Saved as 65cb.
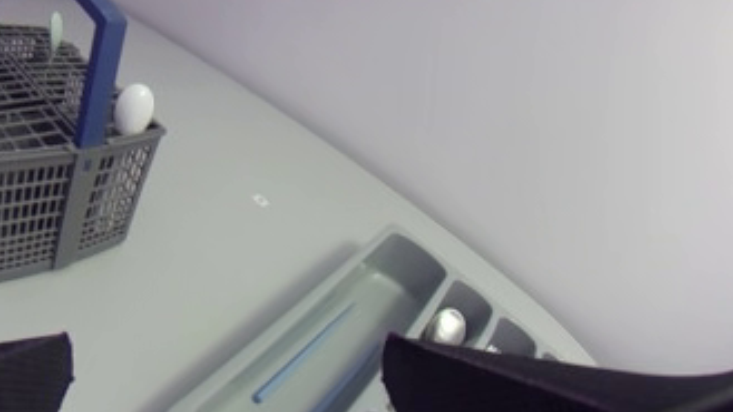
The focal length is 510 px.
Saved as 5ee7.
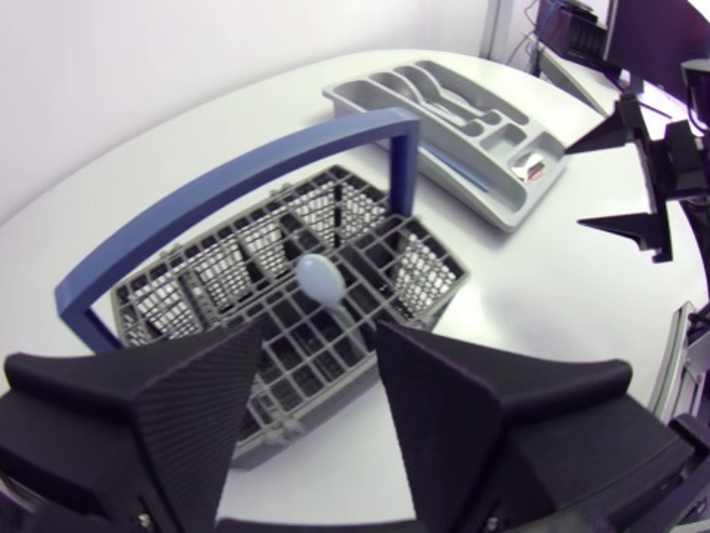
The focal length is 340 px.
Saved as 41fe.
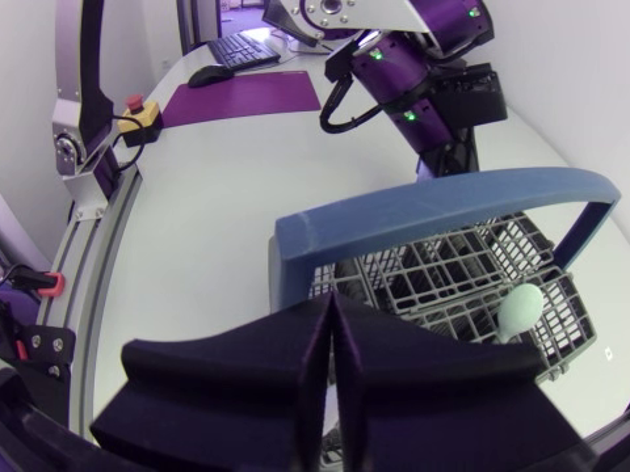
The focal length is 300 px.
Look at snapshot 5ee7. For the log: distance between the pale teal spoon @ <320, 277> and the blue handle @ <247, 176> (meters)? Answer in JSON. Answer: {"estimate_m": 0.06}
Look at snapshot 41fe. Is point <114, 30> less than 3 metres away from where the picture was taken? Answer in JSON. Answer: {"estimate": true}
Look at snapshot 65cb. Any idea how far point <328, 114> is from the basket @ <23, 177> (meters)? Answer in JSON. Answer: {"estimate_m": 0.59}
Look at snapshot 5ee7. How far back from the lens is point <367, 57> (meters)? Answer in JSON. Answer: {"estimate_m": 0.71}
